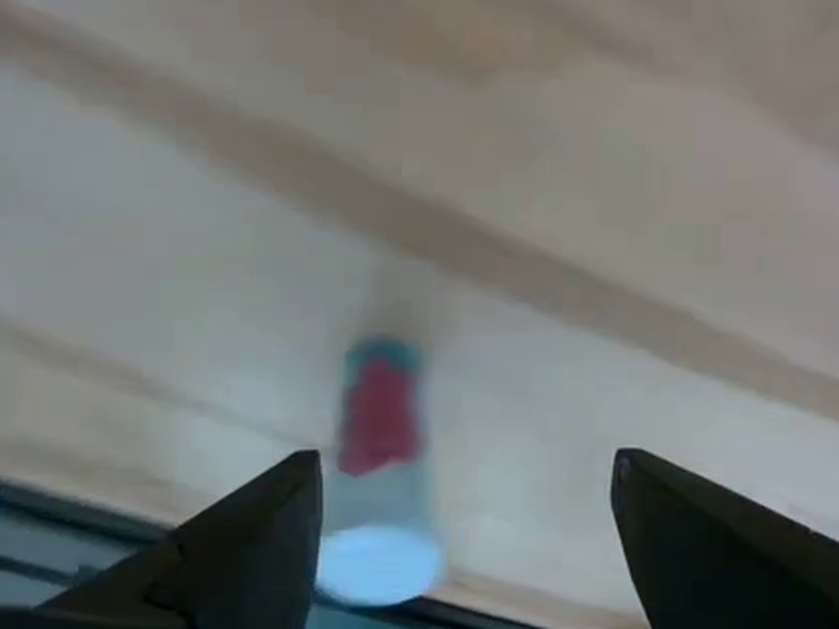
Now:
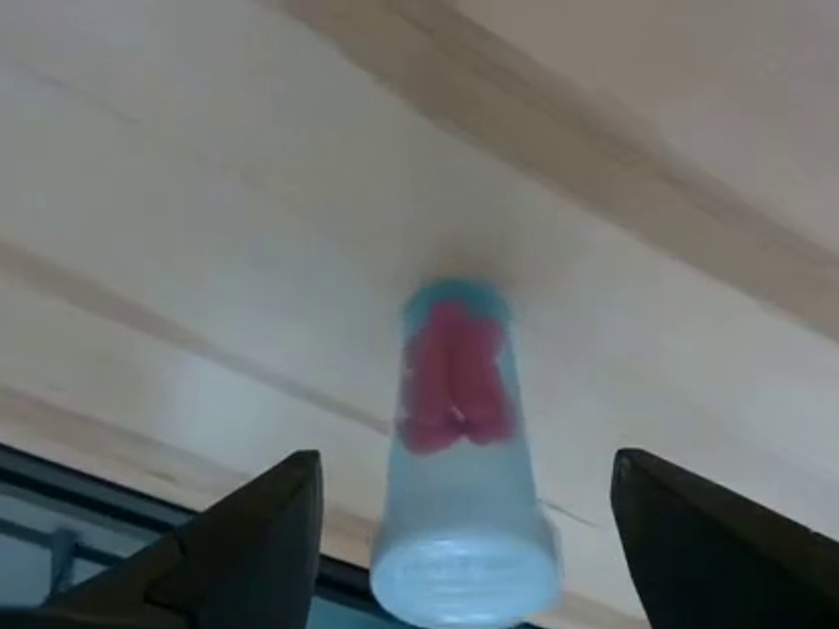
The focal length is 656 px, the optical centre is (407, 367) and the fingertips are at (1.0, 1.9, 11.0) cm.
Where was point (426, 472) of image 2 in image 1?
[358, 488]
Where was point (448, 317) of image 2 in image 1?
[372, 372]
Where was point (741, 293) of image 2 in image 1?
[603, 339]
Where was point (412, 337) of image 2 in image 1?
[346, 387]
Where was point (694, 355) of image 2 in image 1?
[577, 387]
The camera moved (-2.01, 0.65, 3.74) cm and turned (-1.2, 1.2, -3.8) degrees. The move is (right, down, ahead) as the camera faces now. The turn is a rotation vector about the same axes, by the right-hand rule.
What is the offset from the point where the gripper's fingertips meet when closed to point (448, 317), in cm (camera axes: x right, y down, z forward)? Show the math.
Same point in image 1: (372, 372)
Lens distortion: small
Corrected for the turn = (372, 372) rotated by (1.2, -1.2, 3.8) degrees = (358, 355)
Disparity in x = 358 − 448 = -90 px
Pixels from centre = 358 − 407 = -49 px
Depth = (focal length × move right − pixels from centre × move ahead) / disparity = (656 × (-2.01) − (-49) × 3.74) / (-90) = (-1318.56 − (-183.26)) / (-90) = -1135.3 / (-90) = 12.6 cm
Right of the camera = (x − centre x) × depth / focal length = (448 − 407) × 12.6 / 656 = 0.8 cm
Down from the camera = (y − centre y) × depth / focal length = (317 − 367) × 12.6 / 656 = -1.0 cm
From the fingertips = (right, down, depth) − fingertips = (0.8, -1.0, 12.6) − (1.0, 1.9, 11.0) = (-0.2, -2.9, 1.6) cm
If I closed now, would that point be between the fingertips? no
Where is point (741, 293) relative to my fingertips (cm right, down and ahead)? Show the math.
Same point in image 1: (603, 339)
Lens distortion: small
Corrected for the turn = (603, 339) rotated by (1.2, -1.2, 3.8) degrees = (590, 338)
Disparity in x = 590 − 741 = -151 px
Pixels from centre = 590 − 407 = 183 px
Depth = (focal length × move right − pixels from centre × move ahead) / disparity = (656 × (-2.01) − 183 × 3.74) / (-151) = (-1318.56 − 684.42) / (-151) = -2002.98 / (-151) = 13.3 cm
Right of the camera = (x − centre x) × depth / focal length = (741 − 407) × 13.3 / 656 = 6.8 cm
Down from the camera = (y − centre y) × depth / focal length = (293 − 367) × 13.3 / 656 = -1.5 cm
From the fingertips = (right, down, depth) − fingertips = (6.8, -1.5, 13.3) − (1.0, 1.9, 11.0) = (5.8, -3.4, 2.3) cm
If I closed now, would that point be between the fingertips? no
